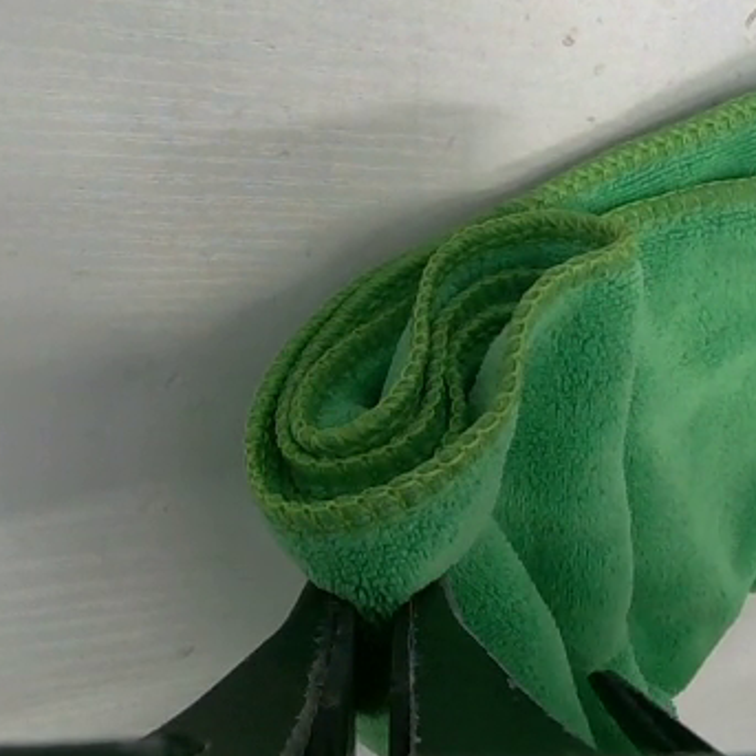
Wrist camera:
How far would the fingers have to move in a straight line to touch the green towel at 607,408?
1. 31 millimeters
2. 51 millimeters
2.
